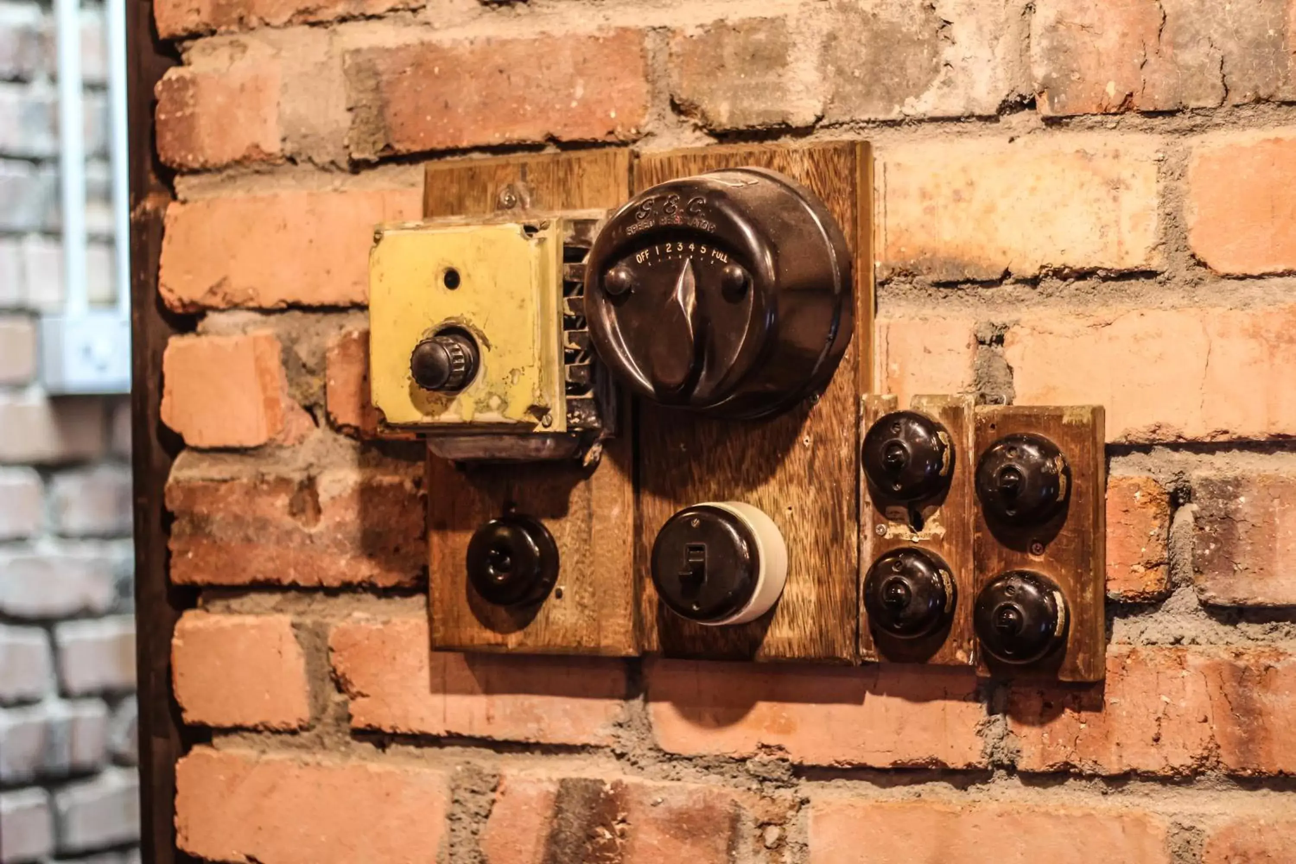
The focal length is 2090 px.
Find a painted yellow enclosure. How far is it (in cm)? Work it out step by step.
Location: (478, 306)
Edge pixels: (424, 223), (520, 430)
Apparent size = sqrt((520 - 424)^2 + (430 - 223)^2) = 228 px
Real size: about 13.9 cm
Depth = focal length * real size / apparent size = 2090 * 13.9 / 228 = 127.4 cm
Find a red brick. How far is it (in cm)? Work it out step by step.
Location: (818, 713)
Edge pixels: (649, 705), (984, 718)
Apparent size = sqrt((984 - 649)^2 + (718 - 705)^2) = 335 px
Real size: about 21.2 cm
Depth = focal length * real size / apparent size = 2090 * 21.2 / 335 = 132.3 cm
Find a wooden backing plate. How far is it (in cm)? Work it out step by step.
Location: (774, 448)
Edge pixels: (754, 658), (797, 149)
Apparent size = sqrt((797 - 754)^2 + (658 - 149)^2) = 511 px
Real size: about 31.7 cm
Depth = focal length * real size / apparent size = 2090 * 31.7 / 511 = 129.7 cm
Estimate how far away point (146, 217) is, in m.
1.502
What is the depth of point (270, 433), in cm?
147.0
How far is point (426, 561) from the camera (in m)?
1.420
